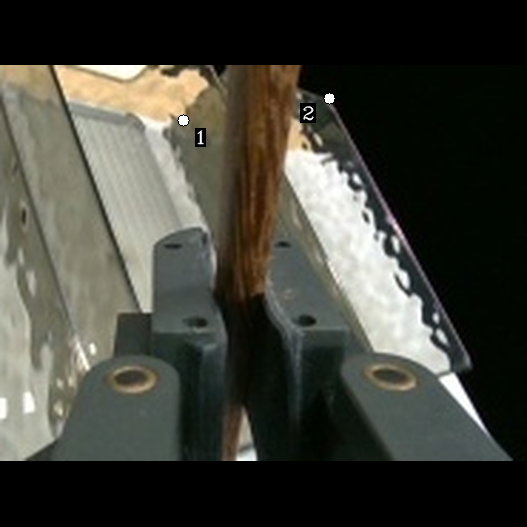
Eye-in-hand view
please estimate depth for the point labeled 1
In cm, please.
About 46 cm
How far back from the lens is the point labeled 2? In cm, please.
About 139 cm
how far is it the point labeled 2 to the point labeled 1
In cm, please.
About 98 cm
